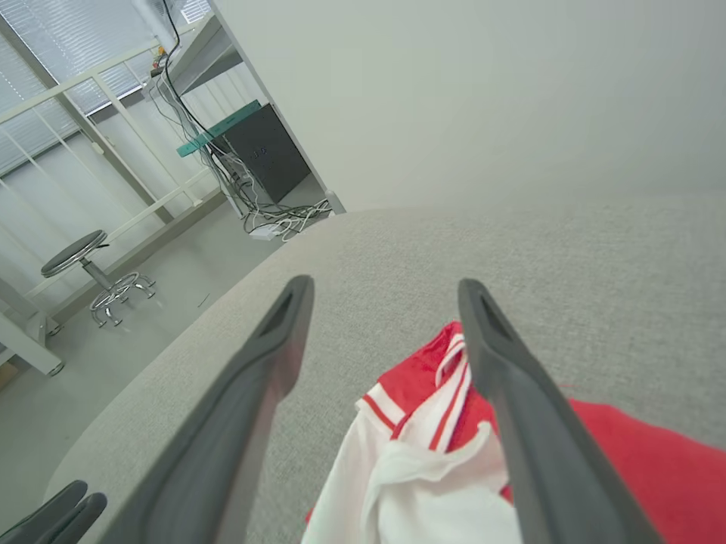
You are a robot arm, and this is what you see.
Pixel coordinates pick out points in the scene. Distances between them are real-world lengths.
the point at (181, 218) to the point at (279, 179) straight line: 0.9 meters
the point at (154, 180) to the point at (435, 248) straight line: 2.8 meters
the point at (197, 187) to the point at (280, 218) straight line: 1.0 meters
